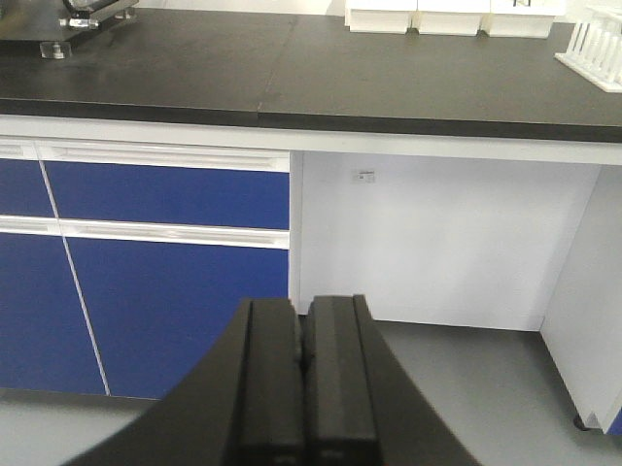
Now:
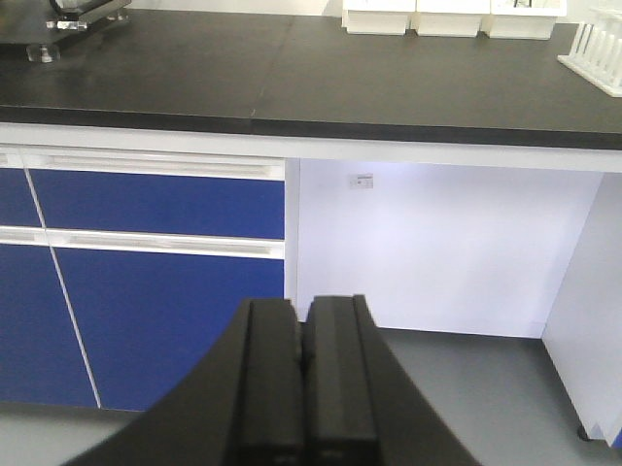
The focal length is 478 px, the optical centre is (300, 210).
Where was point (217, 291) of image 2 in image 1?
[223, 281]
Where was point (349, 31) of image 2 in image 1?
[352, 30]
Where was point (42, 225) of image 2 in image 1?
[55, 216]
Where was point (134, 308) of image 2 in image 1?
[142, 296]
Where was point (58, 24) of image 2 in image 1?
[71, 22]
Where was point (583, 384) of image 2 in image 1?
[580, 375]
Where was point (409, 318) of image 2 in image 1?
[410, 311]
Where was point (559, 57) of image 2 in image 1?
[556, 55]
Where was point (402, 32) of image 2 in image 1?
[404, 31]
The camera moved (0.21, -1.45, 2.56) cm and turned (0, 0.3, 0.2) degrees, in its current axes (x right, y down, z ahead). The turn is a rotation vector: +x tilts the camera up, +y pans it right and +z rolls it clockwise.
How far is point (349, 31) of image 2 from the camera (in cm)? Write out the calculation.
Same point in image 1: (352, 30)
Lens distortion: small
With the camera's turn undone = (352, 30) rotated by (0, -0.3, -0.2) degrees = (349, 30)
Disparity in y = 30 − 31 = -1 px, too small to triangulate
Estimated depth ≈ 110.1 cm
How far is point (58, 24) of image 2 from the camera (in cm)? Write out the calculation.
Same point in image 1: (71, 22)
Lens distortion: small
With the camera's turn undone = (71, 22) rotated by (0, -0.3, -0.2) degrees = (67, 22)
Disparity in x = 67 − 58 = 9 px, too small to triangulate
Estimated depth ≈ 81.5 cm
